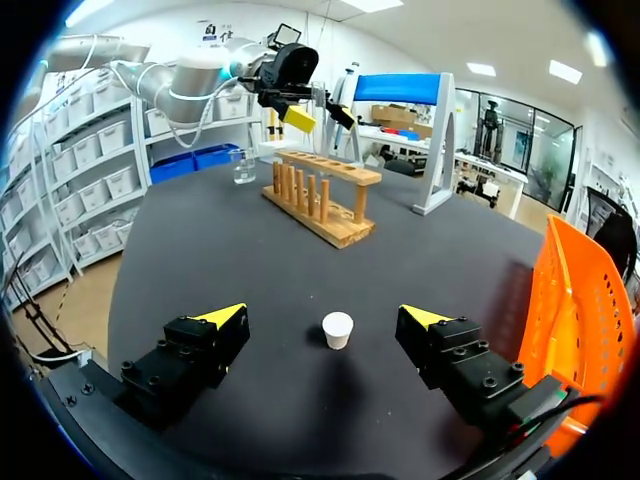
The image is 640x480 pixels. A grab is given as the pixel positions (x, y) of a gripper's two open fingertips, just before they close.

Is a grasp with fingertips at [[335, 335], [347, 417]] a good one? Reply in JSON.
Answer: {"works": false, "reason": "finger_hits_object"}

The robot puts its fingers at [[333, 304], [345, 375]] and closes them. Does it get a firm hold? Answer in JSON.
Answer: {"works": true}

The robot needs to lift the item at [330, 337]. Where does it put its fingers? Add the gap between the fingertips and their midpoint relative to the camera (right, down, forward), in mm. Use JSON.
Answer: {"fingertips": [[309, 334], [363, 339]], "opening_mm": 42, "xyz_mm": [9, 79, 148]}

